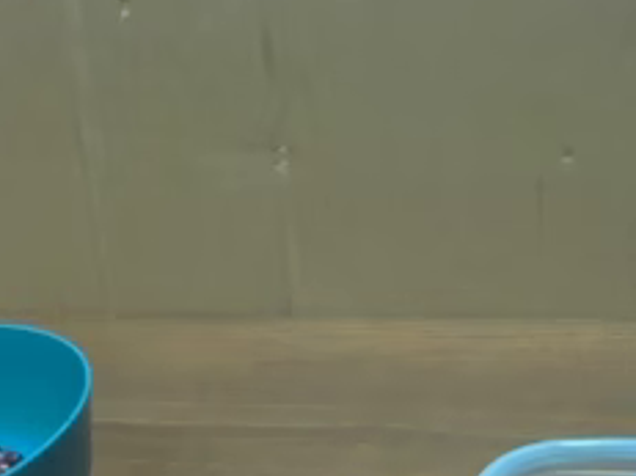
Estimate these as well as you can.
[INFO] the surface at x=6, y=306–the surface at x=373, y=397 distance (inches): 13.2
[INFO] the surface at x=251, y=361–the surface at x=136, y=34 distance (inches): 9.2
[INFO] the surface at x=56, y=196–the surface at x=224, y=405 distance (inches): 9.1
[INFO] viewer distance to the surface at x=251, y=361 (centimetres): 59.2
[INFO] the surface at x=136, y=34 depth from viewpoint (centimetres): 61.7
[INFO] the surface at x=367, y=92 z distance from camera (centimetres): 59.5
